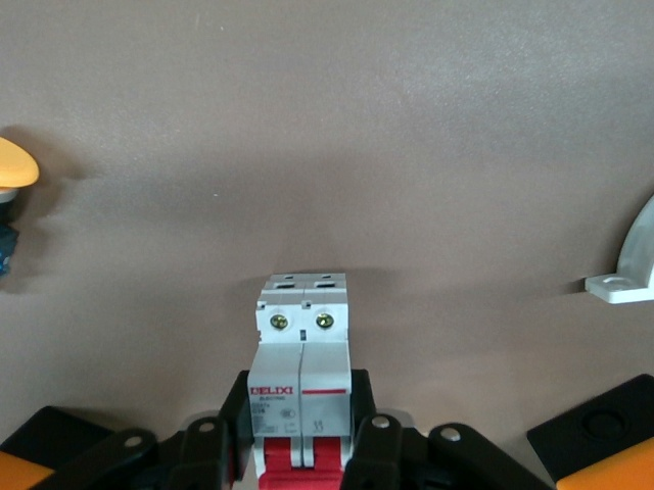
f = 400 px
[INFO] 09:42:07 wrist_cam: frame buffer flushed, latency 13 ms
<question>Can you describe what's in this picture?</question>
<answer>A white DELIXI circuit breaker with a red switch sits between the black fingers of a gripper over a plain greyish-brown surface, with a yellow-topped object partly visible at the left edge and a pale metal or plastic bracket at the right edge.</answer>
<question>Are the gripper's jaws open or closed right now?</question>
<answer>Closed around an object</answer>
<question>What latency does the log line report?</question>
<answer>The log line reports a latency of 13 ms.</answer>
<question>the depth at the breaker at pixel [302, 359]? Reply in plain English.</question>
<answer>The breaker at pixel [302, 359] appears at a camera distance of 5.7 inches.</answer>
